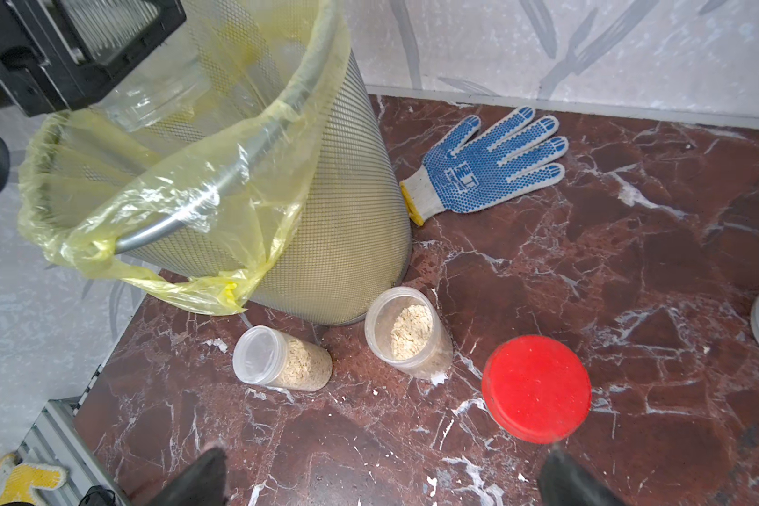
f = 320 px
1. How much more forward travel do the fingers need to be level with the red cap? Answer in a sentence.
Only counting the approach direction, the red cap is forward of the fingertip plane by 10.4 cm.
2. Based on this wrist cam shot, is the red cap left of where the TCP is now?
No
